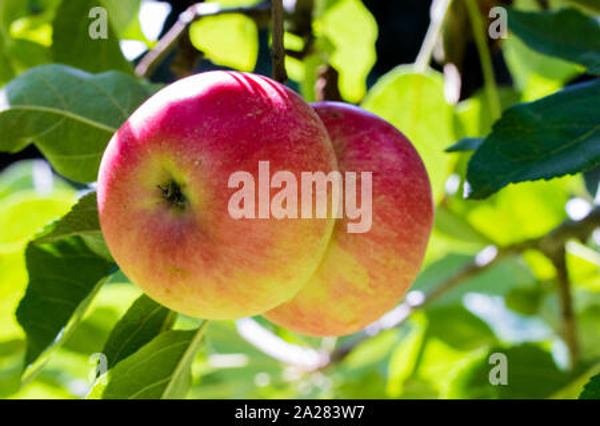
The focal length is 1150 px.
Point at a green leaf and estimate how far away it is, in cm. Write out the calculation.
Position in the image: (60, 277)
Edges: (28, 364), (91, 193)
Apparent size = √((91 − 28)² + (364 − 193)²) = 182 px
Actual size ≈ 5.7 cm
Distance = focal length × actual size ÷ apparent size = 1150 × 5.7 ÷ 182 = 36.0 cm
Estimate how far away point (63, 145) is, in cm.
37.0
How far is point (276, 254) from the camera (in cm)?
30.7
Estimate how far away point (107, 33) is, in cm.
39.8
